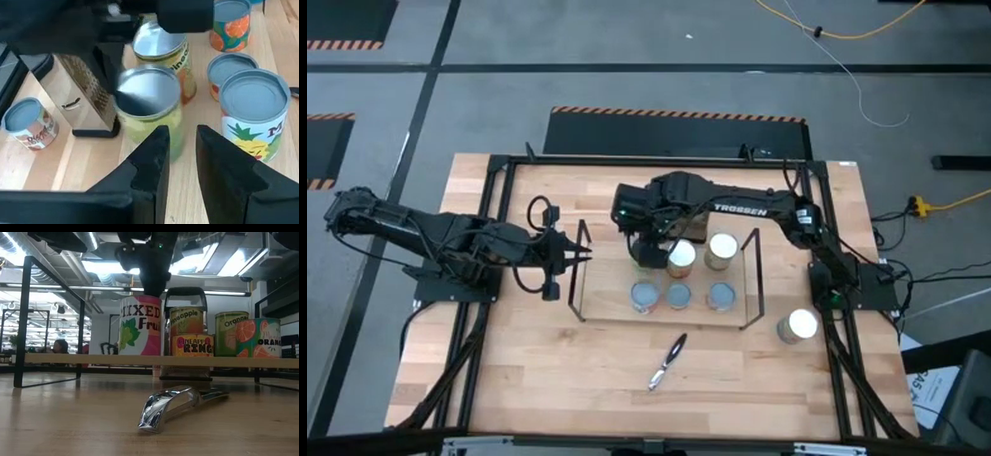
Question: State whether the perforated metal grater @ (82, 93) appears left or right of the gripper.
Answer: left

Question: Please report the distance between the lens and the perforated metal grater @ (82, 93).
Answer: approximately 35.3 cm

